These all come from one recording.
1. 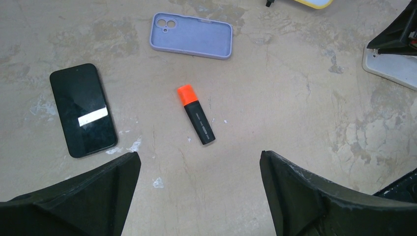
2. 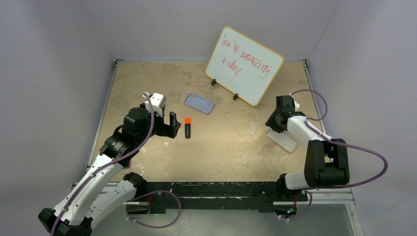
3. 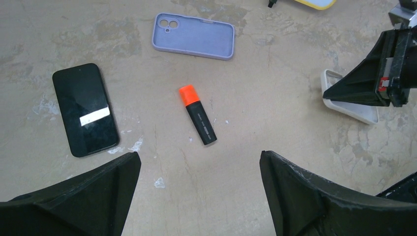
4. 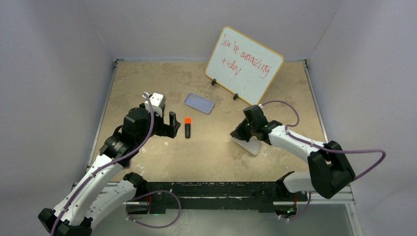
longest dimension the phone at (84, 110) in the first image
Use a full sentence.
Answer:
Along its longest axis, the phone at (84, 110) in the first image measures 14.5 cm.
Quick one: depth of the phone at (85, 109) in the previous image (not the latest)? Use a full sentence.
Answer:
The camera depth at the phone at (85, 109) in the previous image (not the latest) is 33.2 cm.
